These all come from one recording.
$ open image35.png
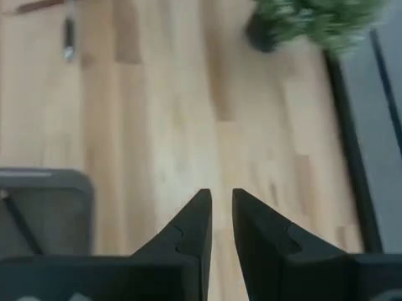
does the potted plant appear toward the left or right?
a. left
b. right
b
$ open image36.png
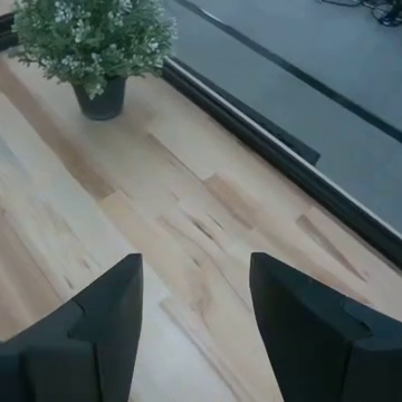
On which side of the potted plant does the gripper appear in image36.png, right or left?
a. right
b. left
a
